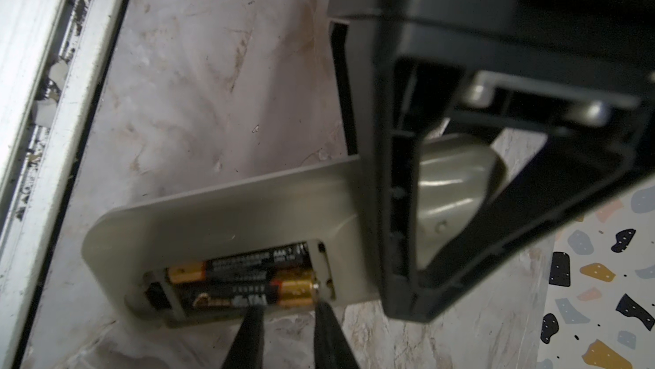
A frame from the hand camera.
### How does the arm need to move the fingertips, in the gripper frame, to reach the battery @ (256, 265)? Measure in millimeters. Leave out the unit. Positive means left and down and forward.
[9, -17, 5]

